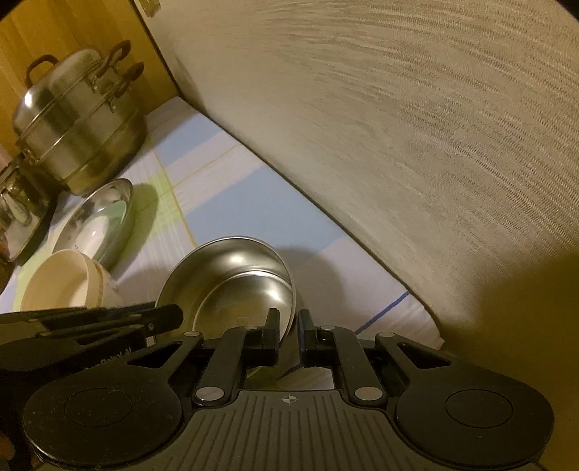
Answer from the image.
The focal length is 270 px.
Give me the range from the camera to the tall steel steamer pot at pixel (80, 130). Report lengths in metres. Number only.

0.360

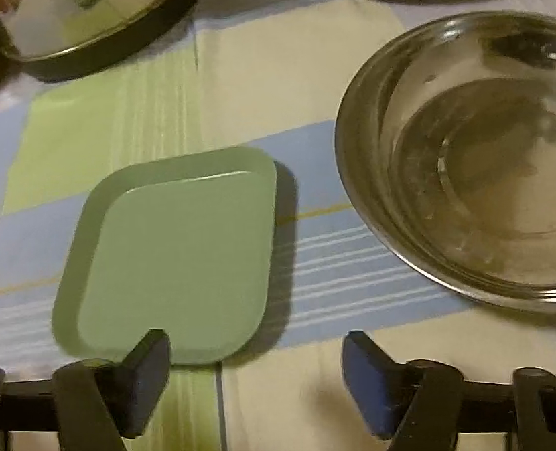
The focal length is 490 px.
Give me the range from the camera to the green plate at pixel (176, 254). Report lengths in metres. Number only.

0.293

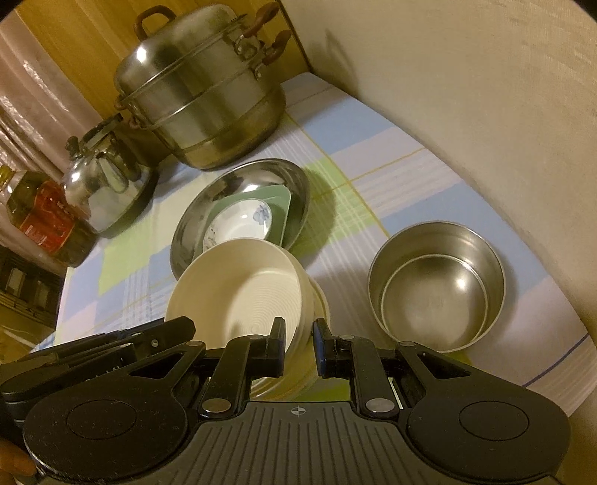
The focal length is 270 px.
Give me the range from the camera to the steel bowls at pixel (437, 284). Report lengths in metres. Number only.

0.237

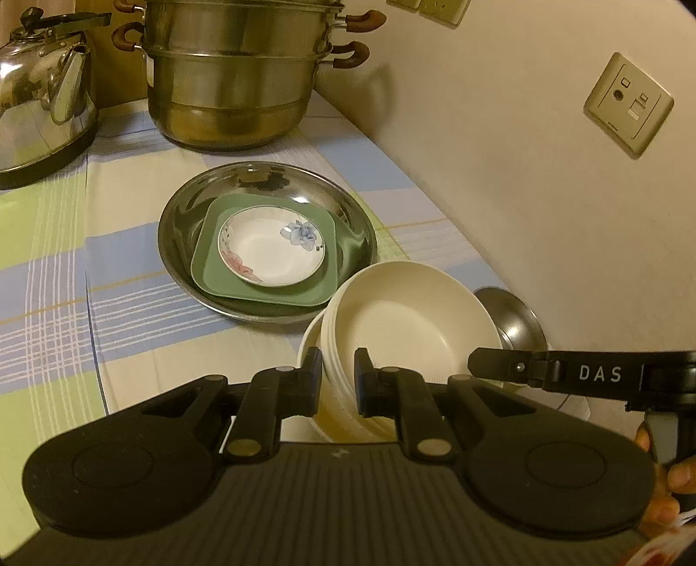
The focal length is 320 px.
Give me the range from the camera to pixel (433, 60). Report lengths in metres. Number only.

0.400

